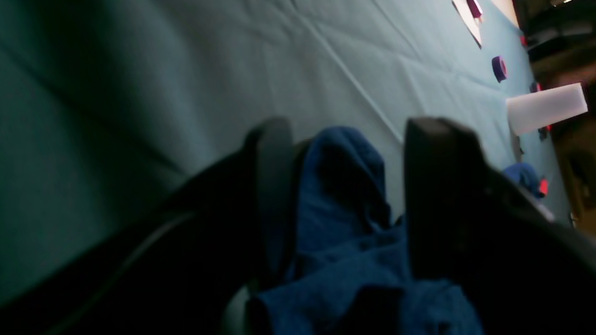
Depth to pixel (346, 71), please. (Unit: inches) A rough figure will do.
~11 inches.
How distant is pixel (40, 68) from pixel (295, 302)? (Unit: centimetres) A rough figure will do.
~13 centimetres.
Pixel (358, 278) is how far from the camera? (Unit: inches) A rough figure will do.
~8 inches.
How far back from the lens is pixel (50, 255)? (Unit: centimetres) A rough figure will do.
~13 centimetres.
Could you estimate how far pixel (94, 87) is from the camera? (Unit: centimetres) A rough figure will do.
~16 centimetres.
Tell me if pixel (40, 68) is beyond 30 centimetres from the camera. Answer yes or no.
No.
